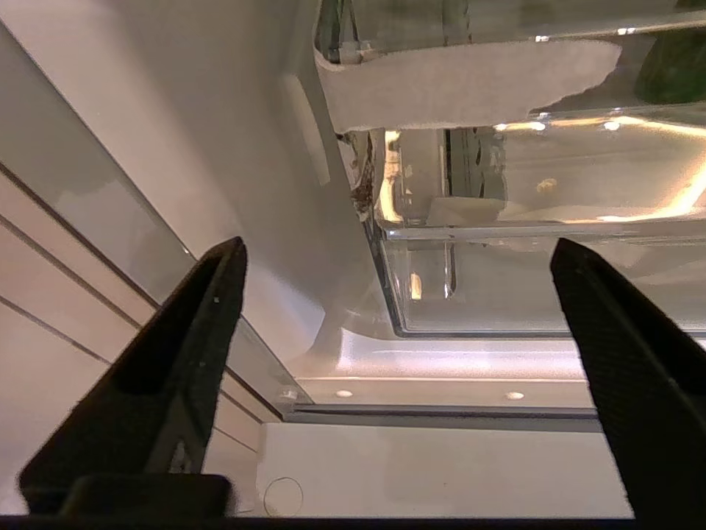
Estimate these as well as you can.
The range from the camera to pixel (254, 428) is 26.7 centimetres.
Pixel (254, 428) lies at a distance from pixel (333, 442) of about 4.6 centimetres.
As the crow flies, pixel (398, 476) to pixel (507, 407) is 6.7 centimetres.
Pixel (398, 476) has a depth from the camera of 24.1 centimetres.
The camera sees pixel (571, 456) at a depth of 23.4 centimetres.
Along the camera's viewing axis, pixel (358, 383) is 25.0 centimetres out.
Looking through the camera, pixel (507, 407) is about 24.8 centimetres away.
